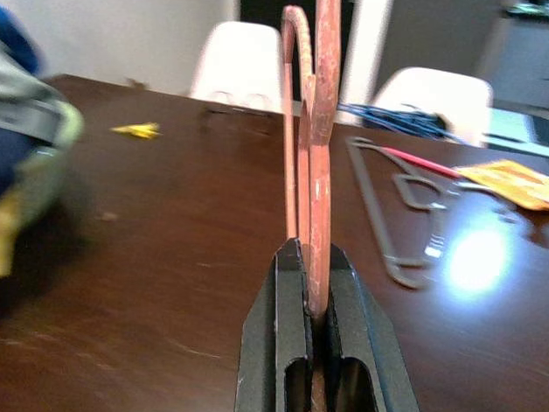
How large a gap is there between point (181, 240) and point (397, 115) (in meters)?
0.652

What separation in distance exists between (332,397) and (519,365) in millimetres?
275

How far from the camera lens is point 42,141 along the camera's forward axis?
0.307 meters

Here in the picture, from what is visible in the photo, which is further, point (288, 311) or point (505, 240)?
point (505, 240)

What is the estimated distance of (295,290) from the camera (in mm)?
79

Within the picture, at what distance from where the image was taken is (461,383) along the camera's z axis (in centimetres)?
25.5

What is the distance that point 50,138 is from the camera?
1.020 ft

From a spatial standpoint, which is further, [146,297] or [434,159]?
[434,159]

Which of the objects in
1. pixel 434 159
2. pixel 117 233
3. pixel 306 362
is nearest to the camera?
pixel 306 362

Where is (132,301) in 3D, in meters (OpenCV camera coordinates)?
(-0.119, 0.080, 0.300)

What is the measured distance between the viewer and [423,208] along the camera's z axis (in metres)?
0.431

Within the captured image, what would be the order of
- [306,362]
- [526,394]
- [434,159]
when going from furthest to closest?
1. [434,159]
2. [526,394]
3. [306,362]

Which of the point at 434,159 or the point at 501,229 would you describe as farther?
the point at 434,159

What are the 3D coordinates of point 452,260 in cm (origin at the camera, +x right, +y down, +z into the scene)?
(18.0, 5.5, 35.9)

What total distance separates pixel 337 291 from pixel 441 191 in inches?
17.53

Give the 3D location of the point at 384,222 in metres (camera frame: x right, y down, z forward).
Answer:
(0.124, 0.019, 0.403)

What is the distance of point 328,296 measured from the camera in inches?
3.10

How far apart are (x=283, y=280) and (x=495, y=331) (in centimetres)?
28.9

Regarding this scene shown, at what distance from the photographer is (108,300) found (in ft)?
0.981

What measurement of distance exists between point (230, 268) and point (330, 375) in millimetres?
274

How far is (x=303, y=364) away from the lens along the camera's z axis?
65 millimetres

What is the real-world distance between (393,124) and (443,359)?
633 millimetres

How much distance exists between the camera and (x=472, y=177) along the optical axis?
1.688 feet
